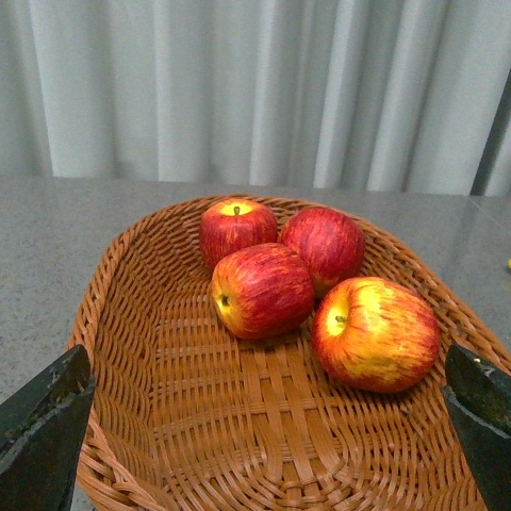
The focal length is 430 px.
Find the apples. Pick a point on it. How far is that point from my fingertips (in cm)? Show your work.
Where the fingertips would meet: pixel (265, 339), depth ~ 10.2 cm
Apples: pixel (262, 289), depth ~ 27.6 cm
Forward = object depth - fingertip depth = 27.6 - 10.2 = 17.4 cm
Right of the fingertips ~ 1.6 cm
Down from the fingertips ~ -0.1 cm
Distance = sqrt(forward**2 + right**2 + down**2) = sqrt(17.4**2 + 1.6**2 + (-0.1)**2) = 17.5 cm
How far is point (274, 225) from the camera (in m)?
0.351
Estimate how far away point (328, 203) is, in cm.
60.0
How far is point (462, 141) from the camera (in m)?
0.612
